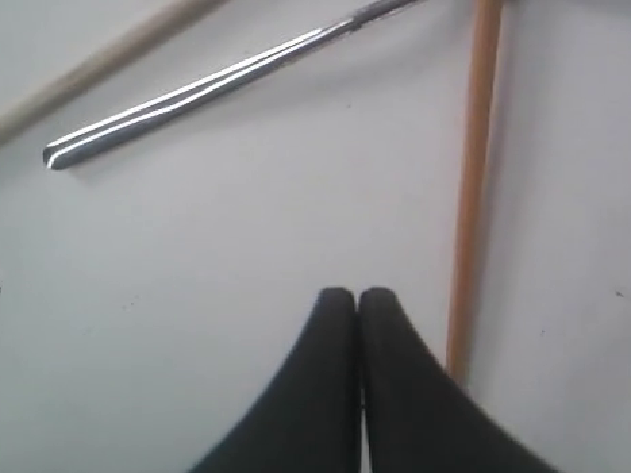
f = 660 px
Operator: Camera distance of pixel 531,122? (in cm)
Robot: 20.0
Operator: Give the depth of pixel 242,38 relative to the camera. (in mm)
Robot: 225
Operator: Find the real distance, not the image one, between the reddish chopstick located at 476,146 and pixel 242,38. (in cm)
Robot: 8.7
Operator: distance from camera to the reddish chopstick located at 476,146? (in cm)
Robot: 20.4
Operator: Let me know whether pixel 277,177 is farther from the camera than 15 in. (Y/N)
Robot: N
